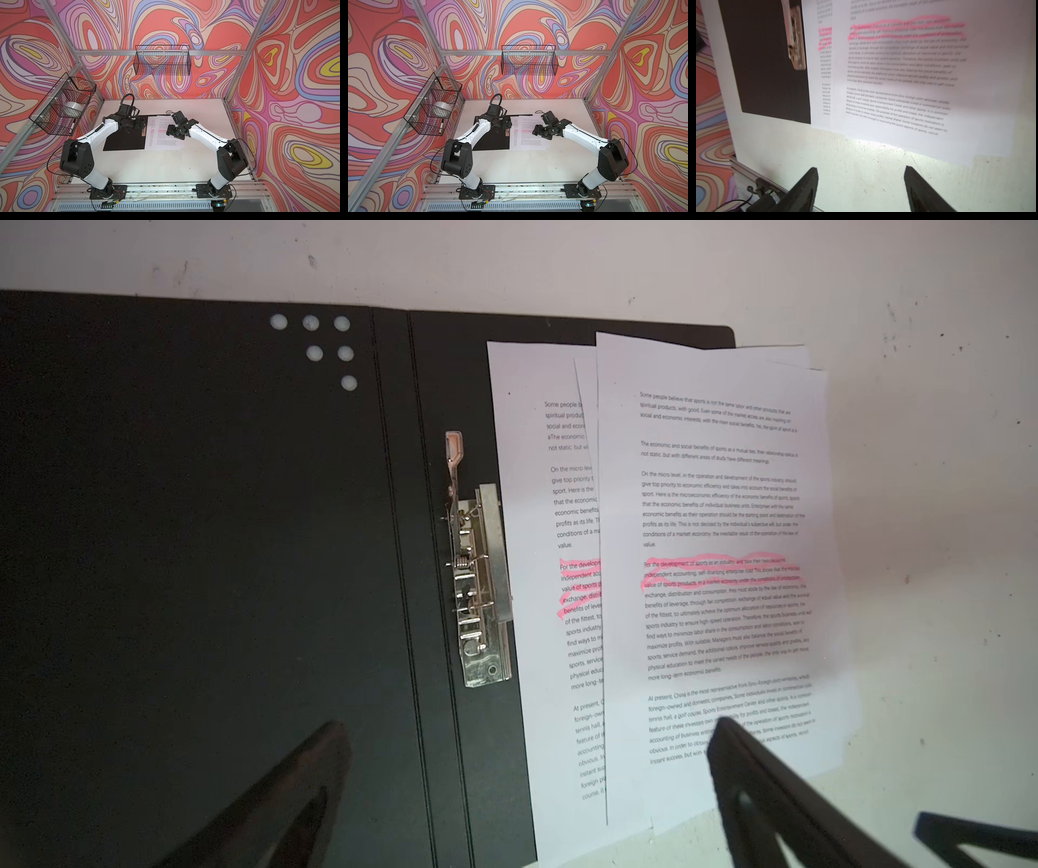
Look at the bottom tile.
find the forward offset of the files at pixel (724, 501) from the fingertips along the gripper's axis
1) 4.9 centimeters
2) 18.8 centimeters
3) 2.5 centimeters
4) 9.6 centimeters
2) 18.8 centimeters
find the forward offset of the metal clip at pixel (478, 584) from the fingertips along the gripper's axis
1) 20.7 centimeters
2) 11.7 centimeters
2) 11.7 centimeters
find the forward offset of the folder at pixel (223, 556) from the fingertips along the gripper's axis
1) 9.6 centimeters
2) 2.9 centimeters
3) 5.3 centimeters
1) 9.6 centimeters
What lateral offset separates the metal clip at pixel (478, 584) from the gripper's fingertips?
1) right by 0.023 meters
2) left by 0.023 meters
2) left by 0.023 meters
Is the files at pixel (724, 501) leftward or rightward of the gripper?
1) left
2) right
2) right
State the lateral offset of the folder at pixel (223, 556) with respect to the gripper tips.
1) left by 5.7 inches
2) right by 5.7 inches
1) left by 5.7 inches
